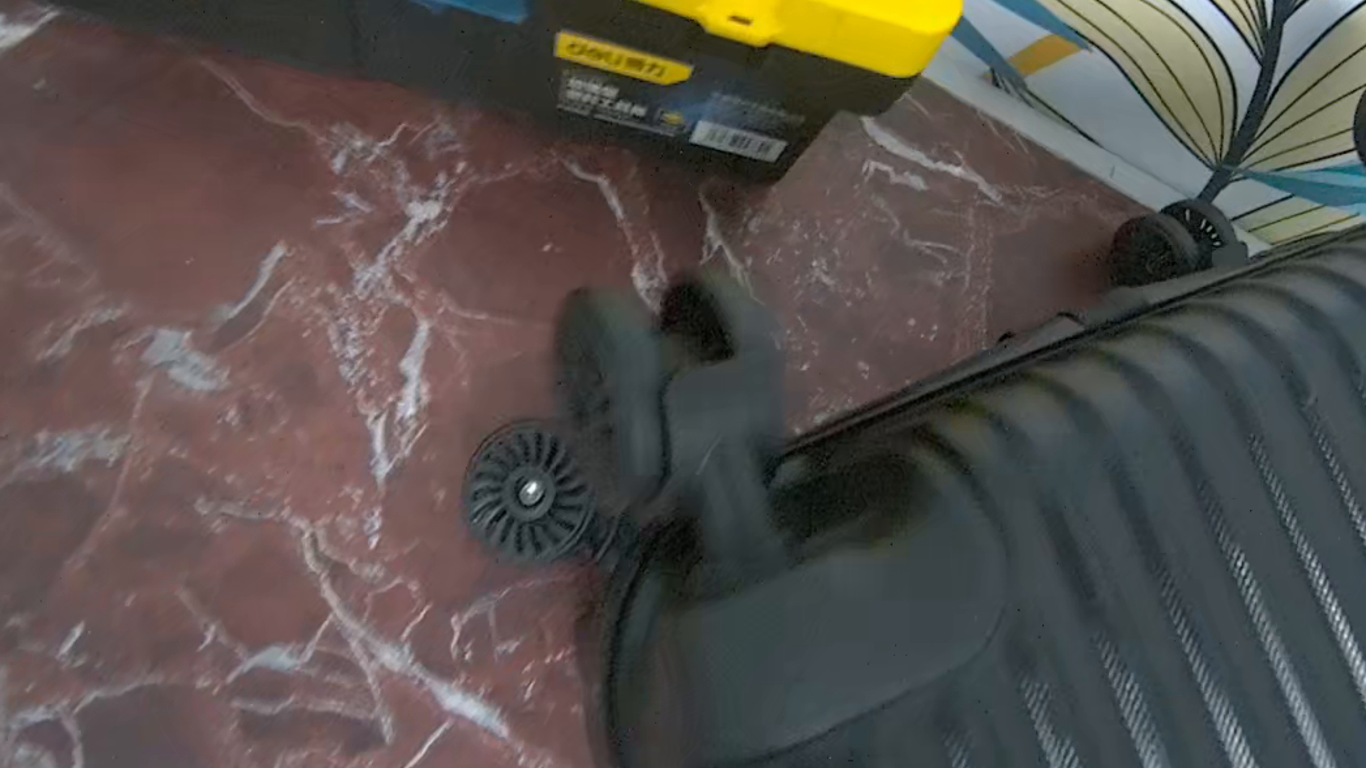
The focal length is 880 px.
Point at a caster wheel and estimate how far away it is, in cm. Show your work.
Position in the image: (530, 498)
Endpoints: (489, 436), (561, 558)
Size in pixels = sqrt((561 - 489)**2 + (558 - 436)**2) = 142 px
True size ~ 5.7 cm
Depth = focal length * true size / size in pixels = 880 * 5.7 / 142 = 35.3 cm
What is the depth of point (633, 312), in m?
0.204
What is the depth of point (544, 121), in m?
0.406
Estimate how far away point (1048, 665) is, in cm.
18.0
